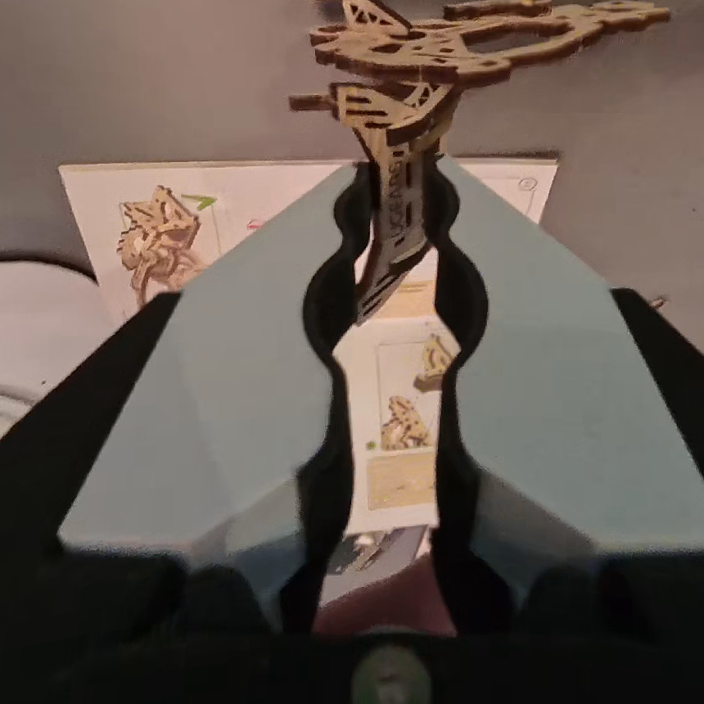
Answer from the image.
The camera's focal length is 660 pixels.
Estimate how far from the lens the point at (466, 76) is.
About 13.6 centimeters.

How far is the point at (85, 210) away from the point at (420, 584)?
About 16.4 centimeters.

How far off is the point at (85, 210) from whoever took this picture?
About 22.4 centimeters.

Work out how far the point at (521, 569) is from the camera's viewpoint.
About 7.4 centimeters.

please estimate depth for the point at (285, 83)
About 18.9 centimeters.

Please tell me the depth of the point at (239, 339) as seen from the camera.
About 8.9 centimeters.

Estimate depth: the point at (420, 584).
About 13.5 centimeters.

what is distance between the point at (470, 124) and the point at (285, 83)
About 6.1 centimeters.

